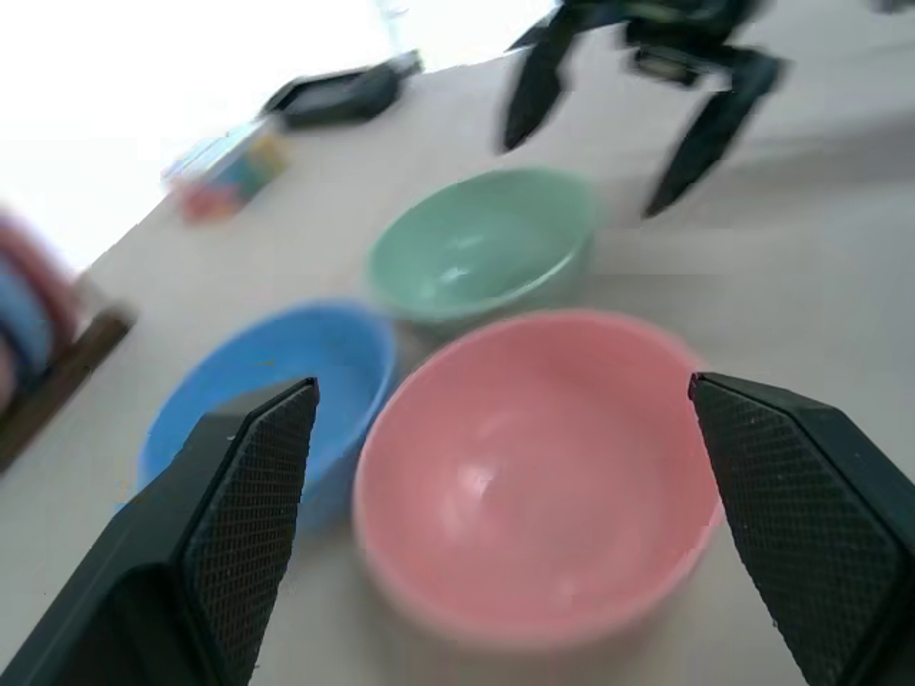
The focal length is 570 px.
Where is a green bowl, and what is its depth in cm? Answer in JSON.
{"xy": [493, 246], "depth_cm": 36.9}
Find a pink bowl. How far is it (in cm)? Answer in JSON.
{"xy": [538, 500], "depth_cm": 24.1}
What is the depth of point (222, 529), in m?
0.064
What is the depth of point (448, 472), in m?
0.250
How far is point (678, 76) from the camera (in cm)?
27.3
